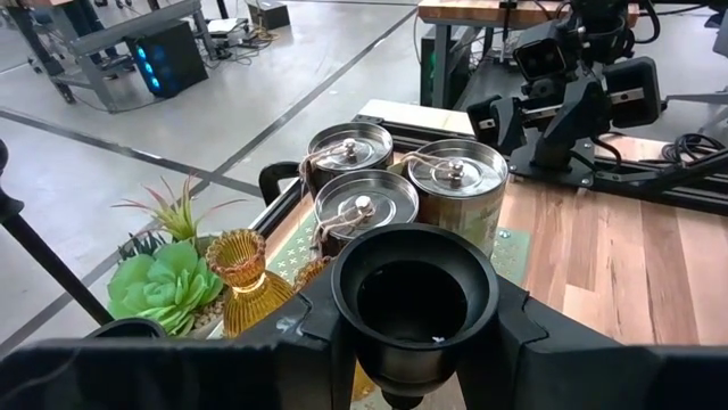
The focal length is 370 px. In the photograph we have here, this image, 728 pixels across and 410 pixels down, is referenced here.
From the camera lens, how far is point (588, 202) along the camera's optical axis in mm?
565

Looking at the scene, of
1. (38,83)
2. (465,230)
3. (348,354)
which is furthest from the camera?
(38,83)

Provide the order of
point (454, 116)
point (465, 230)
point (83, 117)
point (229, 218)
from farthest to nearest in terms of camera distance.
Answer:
point (83, 117) > point (229, 218) > point (454, 116) > point (465, 230)

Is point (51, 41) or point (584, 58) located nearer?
point (584, 58)

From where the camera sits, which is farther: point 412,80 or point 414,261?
point 412,80

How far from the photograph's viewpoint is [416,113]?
0.794 meters

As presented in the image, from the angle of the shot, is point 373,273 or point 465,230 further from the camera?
point 465,230

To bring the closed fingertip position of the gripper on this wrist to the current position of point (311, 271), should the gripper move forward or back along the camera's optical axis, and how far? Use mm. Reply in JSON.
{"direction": "forward", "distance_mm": 114}

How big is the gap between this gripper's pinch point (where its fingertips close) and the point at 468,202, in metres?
0.167

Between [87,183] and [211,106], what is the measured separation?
1.056m

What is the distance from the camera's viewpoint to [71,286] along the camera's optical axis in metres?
0.150

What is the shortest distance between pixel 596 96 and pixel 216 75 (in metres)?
3.551

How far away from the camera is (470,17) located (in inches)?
57.84

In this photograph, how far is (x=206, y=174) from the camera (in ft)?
7.211

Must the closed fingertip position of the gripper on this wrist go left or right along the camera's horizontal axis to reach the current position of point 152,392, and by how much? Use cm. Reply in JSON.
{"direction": "left", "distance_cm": 3.1}

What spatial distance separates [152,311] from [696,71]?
3518 mm

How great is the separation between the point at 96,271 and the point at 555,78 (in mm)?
1975

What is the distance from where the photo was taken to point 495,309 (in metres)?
0.070

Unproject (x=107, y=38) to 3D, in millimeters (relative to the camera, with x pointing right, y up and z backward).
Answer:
(-1919, 1259, -2703)

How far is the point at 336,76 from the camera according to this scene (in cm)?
313.4

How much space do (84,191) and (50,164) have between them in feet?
1.762

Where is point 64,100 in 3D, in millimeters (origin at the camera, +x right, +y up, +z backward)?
(-2618, 930, -3160)

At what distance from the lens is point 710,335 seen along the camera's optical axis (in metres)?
0.399

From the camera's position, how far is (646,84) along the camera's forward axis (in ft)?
1.215

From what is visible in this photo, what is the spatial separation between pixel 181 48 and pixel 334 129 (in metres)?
3.336

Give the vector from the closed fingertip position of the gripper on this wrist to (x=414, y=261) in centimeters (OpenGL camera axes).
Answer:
(0.3, 0.5, 1.1)

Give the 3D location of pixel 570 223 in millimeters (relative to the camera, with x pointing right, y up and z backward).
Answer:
(299, -23, -537)
